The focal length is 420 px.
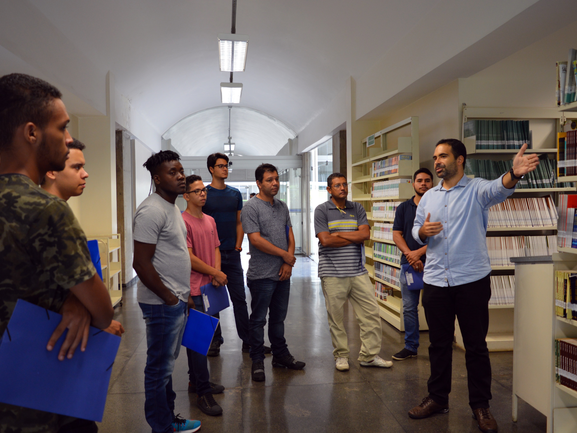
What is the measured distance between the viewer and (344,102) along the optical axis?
7.24m

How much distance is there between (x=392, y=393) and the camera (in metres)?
3.18

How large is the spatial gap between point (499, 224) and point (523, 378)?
1.83m

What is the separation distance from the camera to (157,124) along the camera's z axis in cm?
1015

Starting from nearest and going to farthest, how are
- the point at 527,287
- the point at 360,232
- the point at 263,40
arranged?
the point at 527,287 → the point at 360,232 → the point at 263,40

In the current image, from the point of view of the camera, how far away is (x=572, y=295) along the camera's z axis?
2.34m

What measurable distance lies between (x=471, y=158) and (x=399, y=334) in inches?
81.8

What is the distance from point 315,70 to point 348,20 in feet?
6.89

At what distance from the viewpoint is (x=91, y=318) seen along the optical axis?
3.76ft

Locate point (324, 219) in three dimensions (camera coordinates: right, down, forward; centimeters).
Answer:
(31, 3, 366)

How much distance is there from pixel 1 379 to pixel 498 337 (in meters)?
4.43

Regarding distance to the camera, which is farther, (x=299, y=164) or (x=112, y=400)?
(x=299, y=164)

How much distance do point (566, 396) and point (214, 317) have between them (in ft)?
6.90

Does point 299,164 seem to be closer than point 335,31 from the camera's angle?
No

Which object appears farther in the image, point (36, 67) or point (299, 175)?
point (299, 175)

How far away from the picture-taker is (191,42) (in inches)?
268

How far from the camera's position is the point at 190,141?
14.4 metres

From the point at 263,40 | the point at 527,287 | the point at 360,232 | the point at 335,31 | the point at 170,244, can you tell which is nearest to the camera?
the point at 170,244

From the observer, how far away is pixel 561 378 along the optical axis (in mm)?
2409

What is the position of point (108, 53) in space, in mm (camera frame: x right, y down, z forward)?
(-2430, -2200, 5597)

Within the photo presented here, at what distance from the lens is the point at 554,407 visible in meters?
2.45

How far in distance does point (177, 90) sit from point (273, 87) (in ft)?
7.05

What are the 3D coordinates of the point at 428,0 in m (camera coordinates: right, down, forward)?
(1.39, -2.15, 4.21)
